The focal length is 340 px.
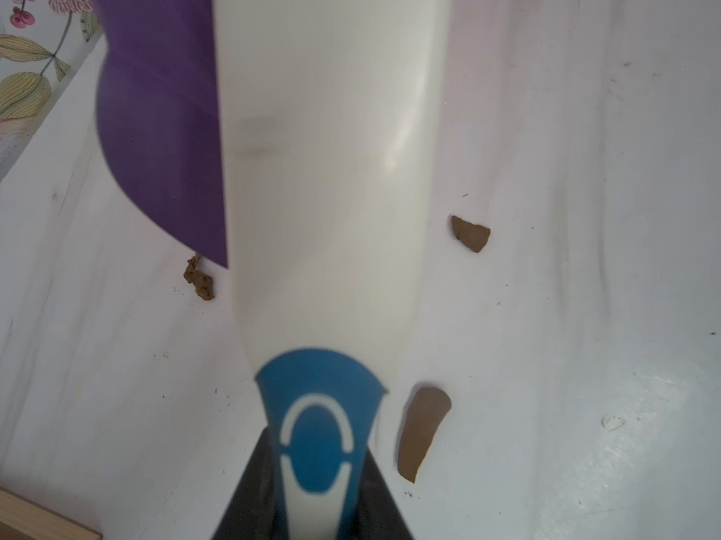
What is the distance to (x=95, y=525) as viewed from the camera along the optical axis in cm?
24.6

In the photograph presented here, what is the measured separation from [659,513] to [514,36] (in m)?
0.28

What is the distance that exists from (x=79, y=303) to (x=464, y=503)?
332 millimetres

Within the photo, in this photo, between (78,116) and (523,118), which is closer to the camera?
(523,118)

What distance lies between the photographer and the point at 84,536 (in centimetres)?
23.8

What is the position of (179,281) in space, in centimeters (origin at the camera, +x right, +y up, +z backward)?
(-14.9, -0.9, -26.3)

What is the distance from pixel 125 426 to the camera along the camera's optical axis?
0.25m

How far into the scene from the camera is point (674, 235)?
0.22 meters

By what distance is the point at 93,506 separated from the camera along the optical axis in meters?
0.25

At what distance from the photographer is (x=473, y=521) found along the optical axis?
216mm

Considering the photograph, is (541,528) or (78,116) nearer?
(541,528)

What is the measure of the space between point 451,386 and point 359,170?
0.20 m

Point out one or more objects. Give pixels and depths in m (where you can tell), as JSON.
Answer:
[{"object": "purple trowel", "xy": [162, 117]}, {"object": "white brush", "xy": [329, 169], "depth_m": 0.051}]

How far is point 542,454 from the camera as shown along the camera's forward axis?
0.22 m

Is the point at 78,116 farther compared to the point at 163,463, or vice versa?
the point at 78,116

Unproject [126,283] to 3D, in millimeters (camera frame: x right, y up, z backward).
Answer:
(-203, -11, -270)

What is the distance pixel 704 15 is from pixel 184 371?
0.41m

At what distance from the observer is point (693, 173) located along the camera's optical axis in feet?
0.75
